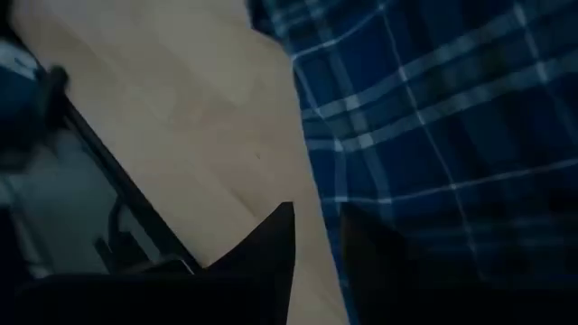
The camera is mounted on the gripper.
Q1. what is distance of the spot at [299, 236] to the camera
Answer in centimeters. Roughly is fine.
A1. About 16 centimeters from the camera.

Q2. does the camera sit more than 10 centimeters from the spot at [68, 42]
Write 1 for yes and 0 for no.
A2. 1

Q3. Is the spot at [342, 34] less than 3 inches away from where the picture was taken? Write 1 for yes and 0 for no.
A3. 0

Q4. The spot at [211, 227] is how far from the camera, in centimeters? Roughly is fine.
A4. Around 20 centimeters.

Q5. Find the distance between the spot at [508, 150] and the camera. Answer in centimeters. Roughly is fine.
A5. Looks like 11 centimeters.

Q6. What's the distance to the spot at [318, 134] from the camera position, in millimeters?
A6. Close to 154 millimeters.

